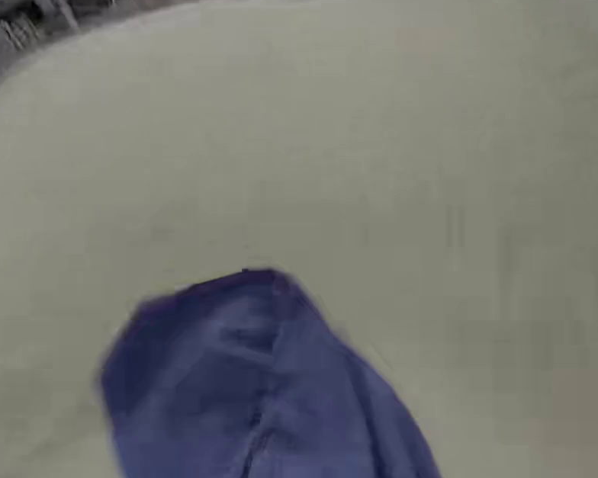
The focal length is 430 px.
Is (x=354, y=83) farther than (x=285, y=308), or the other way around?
(x=354, y=83)

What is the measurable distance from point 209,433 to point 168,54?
2.395ft

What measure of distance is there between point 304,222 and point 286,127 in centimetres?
15.9

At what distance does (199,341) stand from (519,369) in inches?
8.53

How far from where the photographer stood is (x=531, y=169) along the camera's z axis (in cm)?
37.4

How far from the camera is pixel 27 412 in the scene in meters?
0.271

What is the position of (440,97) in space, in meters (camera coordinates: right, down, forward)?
(0.166, -0.169, 0.483)

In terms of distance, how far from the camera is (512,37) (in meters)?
0.601

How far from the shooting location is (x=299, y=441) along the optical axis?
0.233 metres

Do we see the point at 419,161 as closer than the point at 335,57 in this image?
Yes

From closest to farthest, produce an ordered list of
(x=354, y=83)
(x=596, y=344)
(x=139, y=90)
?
(x=596, y=344) < (x=354, y=83) < (x=139, y=90)

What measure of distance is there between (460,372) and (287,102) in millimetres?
386

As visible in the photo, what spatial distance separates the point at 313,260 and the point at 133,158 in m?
0.290

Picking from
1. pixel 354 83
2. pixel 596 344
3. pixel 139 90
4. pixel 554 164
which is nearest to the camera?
pixel 596 344

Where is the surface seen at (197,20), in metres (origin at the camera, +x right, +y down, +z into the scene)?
(-0.212, -0.505, 0.902)

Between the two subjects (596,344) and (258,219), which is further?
(258,219)

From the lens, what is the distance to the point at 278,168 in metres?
0.424

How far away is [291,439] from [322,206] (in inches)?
7.96

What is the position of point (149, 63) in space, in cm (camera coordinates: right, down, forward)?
(-26.7, -33.8, 74.7)

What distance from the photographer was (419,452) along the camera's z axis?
0.218m

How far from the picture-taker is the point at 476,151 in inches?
15.82

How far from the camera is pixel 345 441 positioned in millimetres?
230

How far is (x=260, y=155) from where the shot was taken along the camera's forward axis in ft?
1.463
